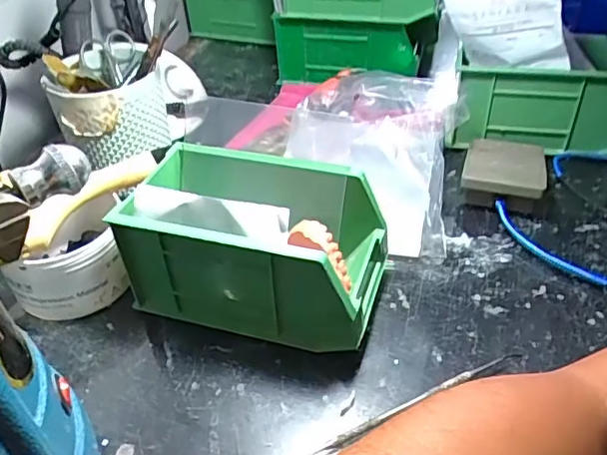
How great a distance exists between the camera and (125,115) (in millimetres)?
463

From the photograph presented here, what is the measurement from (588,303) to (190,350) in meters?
0.285

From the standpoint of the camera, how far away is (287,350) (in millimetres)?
376

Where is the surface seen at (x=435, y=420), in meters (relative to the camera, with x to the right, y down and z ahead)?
(0.047, 0.068, 0.199)

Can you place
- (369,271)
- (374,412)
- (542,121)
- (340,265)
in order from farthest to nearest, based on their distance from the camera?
1. (542,121)
2. (369,271)
3. (340,265)
4. (374,412)

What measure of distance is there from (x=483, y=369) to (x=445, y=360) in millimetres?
24

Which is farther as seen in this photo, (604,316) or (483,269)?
(483,269)

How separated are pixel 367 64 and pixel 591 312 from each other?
1.436ft

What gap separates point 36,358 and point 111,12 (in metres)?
0.500

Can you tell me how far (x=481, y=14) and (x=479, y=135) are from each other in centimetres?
11.9

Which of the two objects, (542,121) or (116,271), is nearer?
(116,271)

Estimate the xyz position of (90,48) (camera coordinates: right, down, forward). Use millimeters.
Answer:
(-196, -165, 514)

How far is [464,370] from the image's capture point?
0.358 metres

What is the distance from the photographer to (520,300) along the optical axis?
40.9cm

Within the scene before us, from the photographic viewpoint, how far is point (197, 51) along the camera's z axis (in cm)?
80.7

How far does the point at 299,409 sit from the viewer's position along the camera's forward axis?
1.117 feet

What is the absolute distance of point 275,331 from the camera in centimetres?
37.8

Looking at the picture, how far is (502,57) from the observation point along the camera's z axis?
1.816ft

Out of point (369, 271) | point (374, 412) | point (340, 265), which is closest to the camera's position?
point (374, 412)

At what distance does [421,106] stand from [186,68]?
25.5 centimetres

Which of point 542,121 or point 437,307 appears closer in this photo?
point 437,307

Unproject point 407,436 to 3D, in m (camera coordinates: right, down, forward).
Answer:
(0.035, 0.071, 0.189)

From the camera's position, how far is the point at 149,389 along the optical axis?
0.360 metres
